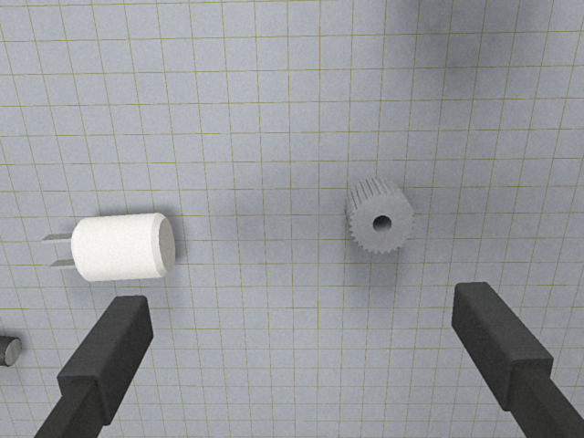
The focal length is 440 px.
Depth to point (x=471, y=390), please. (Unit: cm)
Roughly 23.2 cm.
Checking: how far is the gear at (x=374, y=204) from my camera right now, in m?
The camera is 0.170 m from the gear at (x=374, y=204).
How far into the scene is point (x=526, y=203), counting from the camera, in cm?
Its depth is about 19.2 cm.
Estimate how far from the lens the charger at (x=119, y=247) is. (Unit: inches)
Depth: 7.0 in.
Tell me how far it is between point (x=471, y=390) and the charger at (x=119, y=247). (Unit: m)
Around 0.192 m, point to point.
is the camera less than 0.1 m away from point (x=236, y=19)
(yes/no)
No
